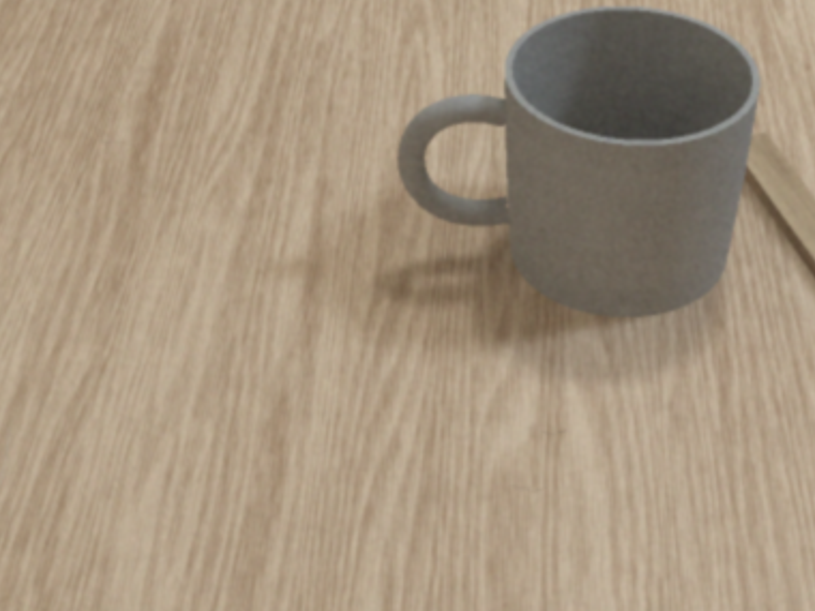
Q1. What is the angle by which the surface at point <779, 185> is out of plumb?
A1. 89 deg

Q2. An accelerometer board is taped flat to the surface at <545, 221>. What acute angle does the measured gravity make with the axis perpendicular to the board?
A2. 87 deg

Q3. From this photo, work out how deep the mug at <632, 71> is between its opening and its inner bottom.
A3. 0.074 meters

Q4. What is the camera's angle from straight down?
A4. 49 deg

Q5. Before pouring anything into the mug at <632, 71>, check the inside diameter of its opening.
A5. 0.084 meters

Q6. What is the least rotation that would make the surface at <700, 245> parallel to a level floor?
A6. 87 deg

